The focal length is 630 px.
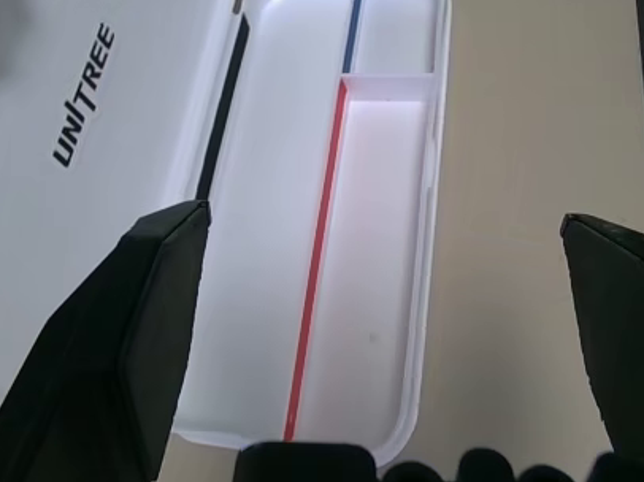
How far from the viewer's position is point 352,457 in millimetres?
63

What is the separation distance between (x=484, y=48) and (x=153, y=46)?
0.128 metres

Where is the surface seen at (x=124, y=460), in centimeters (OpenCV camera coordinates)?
(-2.8, 3.1, 9.0)

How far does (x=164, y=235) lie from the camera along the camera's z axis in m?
0.104

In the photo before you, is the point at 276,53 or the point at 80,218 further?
the point at 276,53

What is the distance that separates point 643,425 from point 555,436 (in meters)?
0.107

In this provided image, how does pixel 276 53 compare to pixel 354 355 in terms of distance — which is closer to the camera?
pixel 354 355

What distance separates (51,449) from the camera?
0.243ft

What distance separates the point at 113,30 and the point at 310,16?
85 mm

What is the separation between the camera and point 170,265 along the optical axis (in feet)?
0.337

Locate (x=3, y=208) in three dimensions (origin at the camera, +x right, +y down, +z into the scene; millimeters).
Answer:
(-91, -9, 180)

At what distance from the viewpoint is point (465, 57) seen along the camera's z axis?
0.798ft

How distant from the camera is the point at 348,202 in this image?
228 mm

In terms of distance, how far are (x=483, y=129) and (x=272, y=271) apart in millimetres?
94

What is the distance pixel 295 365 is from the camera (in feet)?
0.679

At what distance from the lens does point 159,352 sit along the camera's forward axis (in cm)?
9.8

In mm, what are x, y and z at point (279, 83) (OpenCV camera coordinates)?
(-17, -64, 252)

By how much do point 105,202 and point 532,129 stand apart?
6.00 inches

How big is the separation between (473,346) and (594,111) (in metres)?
0.098

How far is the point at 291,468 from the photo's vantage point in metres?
0.062
